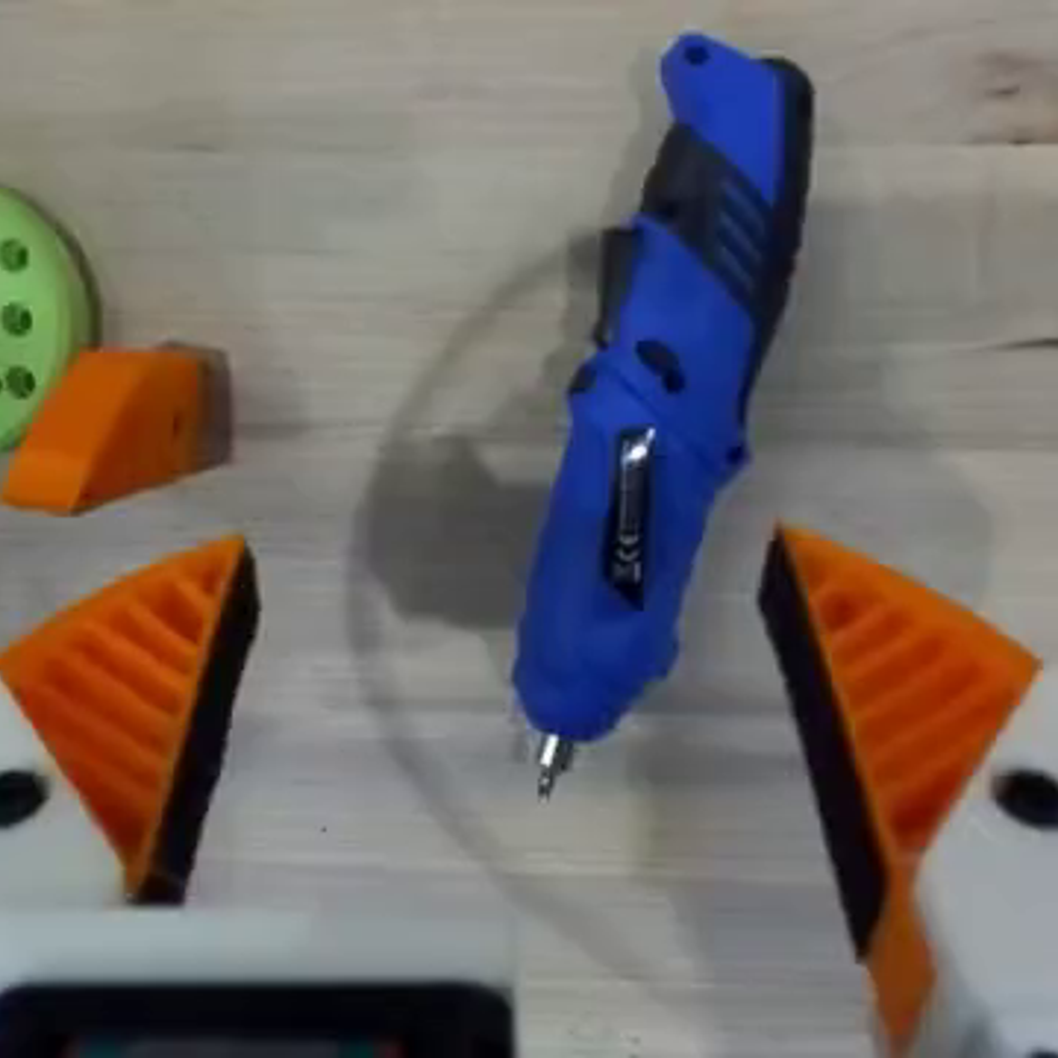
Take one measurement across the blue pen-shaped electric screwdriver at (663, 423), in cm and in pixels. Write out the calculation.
Real size ≈ 5.2 cm
Endpoints: (568, 400), (745, 444)
Size in pixels = √((745 - 568)² + (444 - 400)²) = 182 px
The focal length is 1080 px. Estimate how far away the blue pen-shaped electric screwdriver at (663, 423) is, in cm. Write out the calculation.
Depth = focal length · real size / size in pixels = 1080 · 5.2 / 182 = 30.9 cm
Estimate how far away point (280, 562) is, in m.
0.356
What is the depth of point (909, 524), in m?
0.341
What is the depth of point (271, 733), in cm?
36.5
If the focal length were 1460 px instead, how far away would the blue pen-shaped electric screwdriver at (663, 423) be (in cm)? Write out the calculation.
Depth = focal length · real size / size in pixels = 1460 · 5.2 / 182 = 41.7 cm
